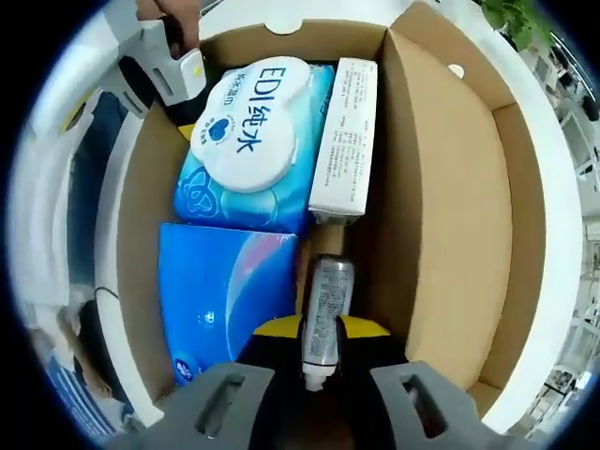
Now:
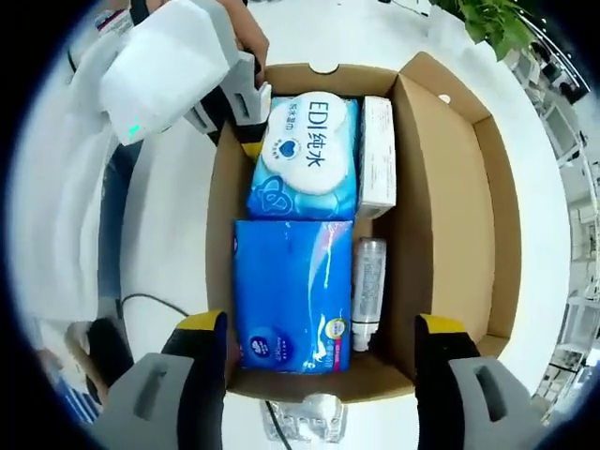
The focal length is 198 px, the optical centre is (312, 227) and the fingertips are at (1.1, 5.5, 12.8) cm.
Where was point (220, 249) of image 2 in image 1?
[142, 255]
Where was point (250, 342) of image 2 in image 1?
[175, 363]
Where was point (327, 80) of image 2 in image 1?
[291, 41]
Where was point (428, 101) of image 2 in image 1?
[431, 66]
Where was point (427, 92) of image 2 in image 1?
[433, 58]
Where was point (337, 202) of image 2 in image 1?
[276, 205]
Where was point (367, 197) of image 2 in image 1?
[316, 198]
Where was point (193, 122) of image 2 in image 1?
[130, 107]
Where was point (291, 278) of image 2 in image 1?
[209, 303]
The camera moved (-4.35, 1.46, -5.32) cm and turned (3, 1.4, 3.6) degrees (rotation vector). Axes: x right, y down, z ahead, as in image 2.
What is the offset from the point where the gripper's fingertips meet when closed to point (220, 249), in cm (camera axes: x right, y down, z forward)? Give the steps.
In image 1: (142, 255)
Lens distortion: too large to triangulate
Depth ≈ 13.9 cm
Right of the camera ≈ -7.0 cm
Down from the camera ≈ 1.7 cm
From the fingertips = (right, down, depth) − fingertips = (-7.0, 1.7, 13.9) − (1.1, 5.5, 12.8) = (-8.1, -3.8, 1.1) cm
Between the fingers? no
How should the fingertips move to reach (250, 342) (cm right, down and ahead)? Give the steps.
In image 1: (175, 363)
Lens distortion: too large to triangulate
Depth ≈ 13.8 cm
Right of the camera ≈ -5.1 cm
Down from the camera ≈ 9.6 cm
From the fingertips = (right, down, depth) − fingertips = (-5.1, 9.6, 13.8) − (1.1, 5.5, 12.8) = (-6.2, 4.1, 1.0) cm
Between the fingers? no
